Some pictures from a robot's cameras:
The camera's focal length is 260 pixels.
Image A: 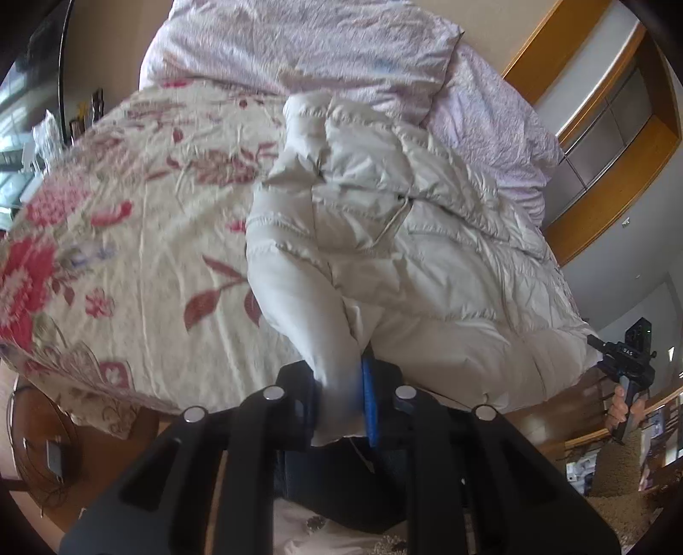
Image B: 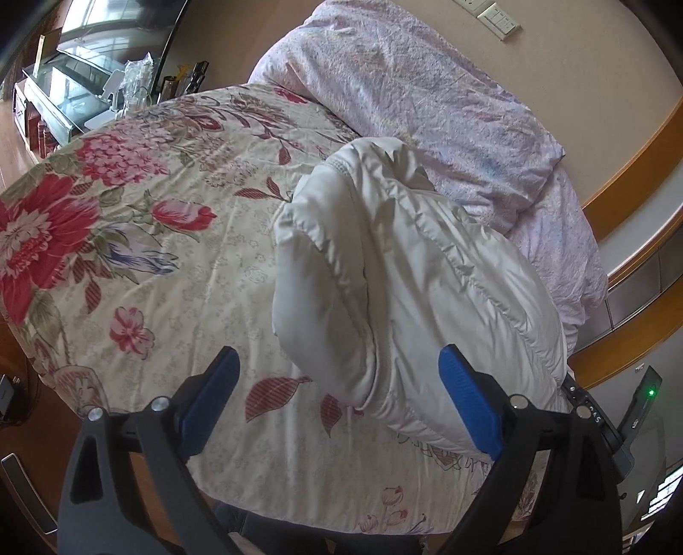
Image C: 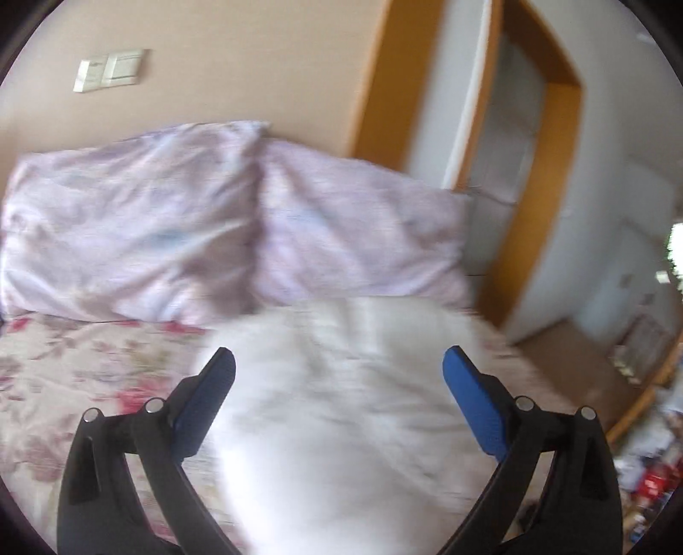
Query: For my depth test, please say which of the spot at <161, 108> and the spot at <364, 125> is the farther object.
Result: The spot at <364, 125>
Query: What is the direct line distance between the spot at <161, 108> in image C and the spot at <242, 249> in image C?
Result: 0.360 meters
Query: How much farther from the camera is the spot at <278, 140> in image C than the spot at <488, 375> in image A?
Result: 0.284 meters
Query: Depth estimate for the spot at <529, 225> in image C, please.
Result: 1.276 meters
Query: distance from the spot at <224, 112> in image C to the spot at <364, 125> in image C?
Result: 0.315 meters
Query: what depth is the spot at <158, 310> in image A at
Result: 0.155 meters
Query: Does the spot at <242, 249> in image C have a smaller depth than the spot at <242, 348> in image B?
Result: No
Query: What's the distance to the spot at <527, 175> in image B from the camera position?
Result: 0.431 meters
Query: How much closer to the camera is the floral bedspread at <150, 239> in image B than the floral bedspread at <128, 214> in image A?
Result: 0.041 meters
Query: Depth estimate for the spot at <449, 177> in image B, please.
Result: 0.453 meters
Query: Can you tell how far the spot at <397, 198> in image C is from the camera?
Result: 0.527 meters
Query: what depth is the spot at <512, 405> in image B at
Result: 0.063 meters
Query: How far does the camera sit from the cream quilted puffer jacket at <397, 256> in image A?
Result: 0.224 meters
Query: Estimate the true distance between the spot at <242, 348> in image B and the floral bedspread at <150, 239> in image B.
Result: 0.094 meters
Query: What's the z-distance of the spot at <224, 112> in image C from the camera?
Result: 0.415 meters
